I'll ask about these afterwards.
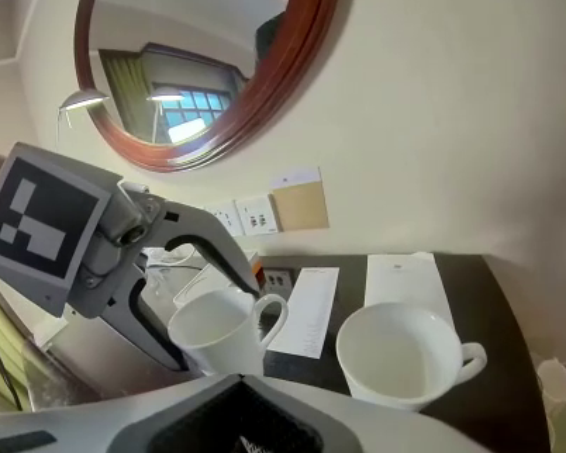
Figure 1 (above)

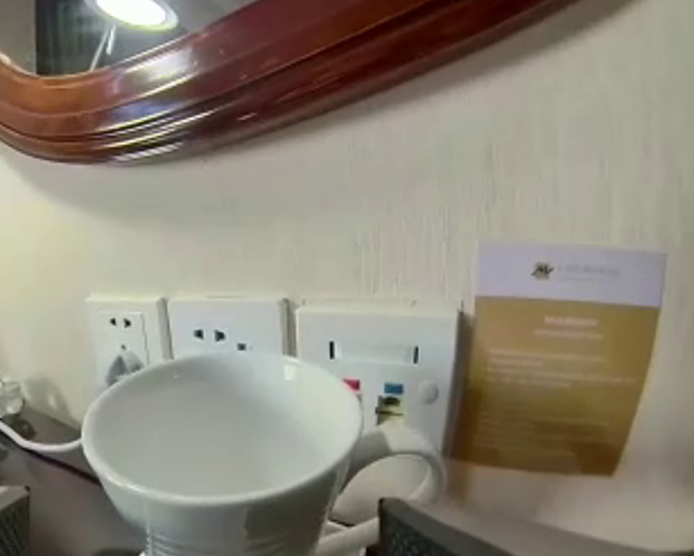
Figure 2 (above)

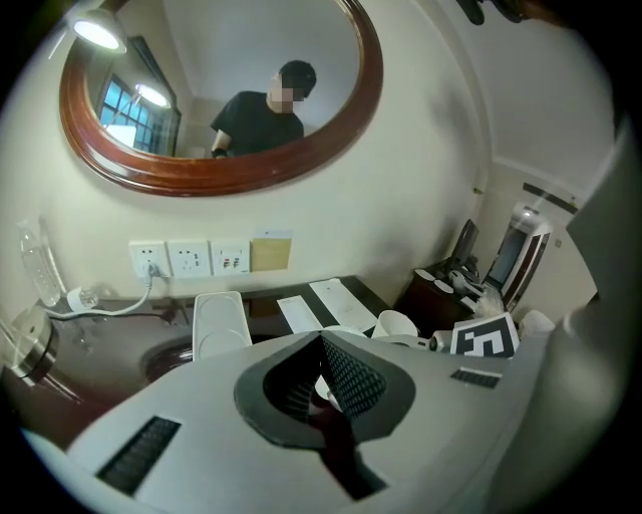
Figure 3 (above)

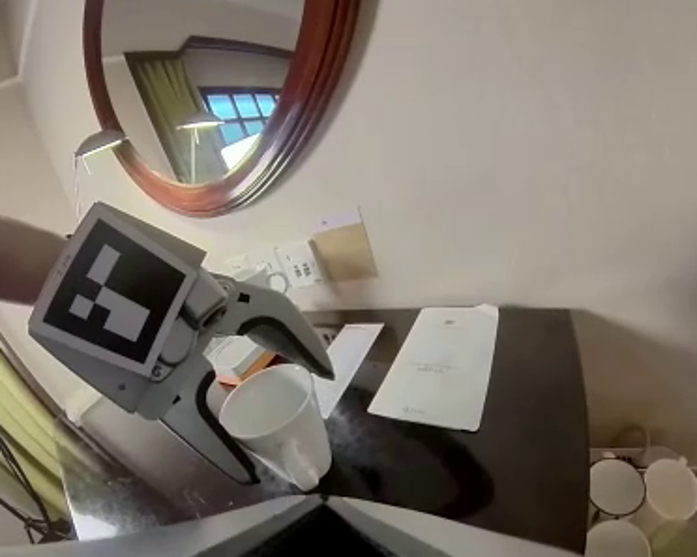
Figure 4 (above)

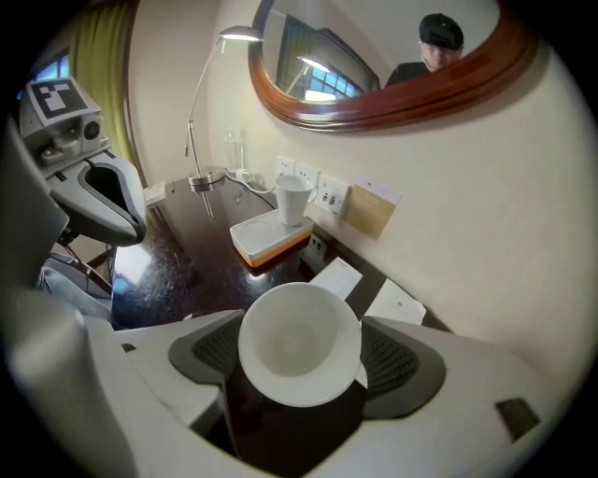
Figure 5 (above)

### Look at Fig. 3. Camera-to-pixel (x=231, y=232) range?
31.1 cm.

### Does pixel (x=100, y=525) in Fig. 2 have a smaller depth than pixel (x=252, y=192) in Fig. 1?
Yes.

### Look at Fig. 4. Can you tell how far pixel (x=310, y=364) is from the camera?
22.4 cm.

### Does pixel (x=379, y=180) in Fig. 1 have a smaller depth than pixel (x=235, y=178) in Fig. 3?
No.

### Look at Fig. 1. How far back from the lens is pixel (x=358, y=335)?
15.3 cm.

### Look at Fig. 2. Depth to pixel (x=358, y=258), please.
19.1 cm.

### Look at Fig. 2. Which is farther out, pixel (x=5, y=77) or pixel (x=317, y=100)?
Pixel (x=5, y=77).

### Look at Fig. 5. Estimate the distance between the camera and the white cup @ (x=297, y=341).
8.9 cm.

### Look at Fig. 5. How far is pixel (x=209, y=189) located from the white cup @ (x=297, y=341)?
63.3 cm.

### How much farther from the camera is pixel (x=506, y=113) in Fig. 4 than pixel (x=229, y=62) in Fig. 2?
13.6 cm.

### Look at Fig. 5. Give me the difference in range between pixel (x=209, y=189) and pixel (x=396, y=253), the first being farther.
22.9 cm.

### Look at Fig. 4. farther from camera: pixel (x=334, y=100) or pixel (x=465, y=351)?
Pixel (x=334, y=100).

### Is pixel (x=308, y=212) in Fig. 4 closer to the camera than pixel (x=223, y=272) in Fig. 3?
No.

